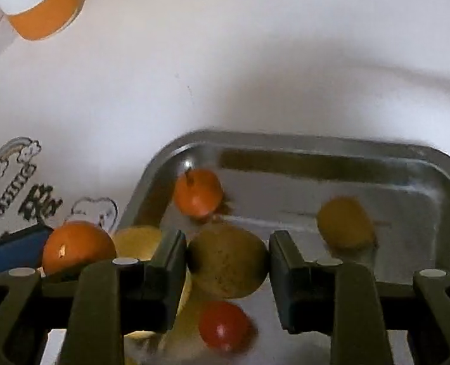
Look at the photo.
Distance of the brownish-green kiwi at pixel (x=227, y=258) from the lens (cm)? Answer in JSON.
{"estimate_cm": 13.3}
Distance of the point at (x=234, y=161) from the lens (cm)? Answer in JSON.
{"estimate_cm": 30.2}
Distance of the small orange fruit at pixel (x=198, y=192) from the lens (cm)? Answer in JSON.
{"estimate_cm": 28.0}
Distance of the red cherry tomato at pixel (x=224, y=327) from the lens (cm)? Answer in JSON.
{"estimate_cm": 23.3}
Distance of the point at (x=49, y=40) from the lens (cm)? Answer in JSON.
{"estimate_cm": 45.7}
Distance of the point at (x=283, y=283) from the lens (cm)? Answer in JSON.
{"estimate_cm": 11.0}
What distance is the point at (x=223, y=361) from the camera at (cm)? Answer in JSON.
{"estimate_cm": 24.0}
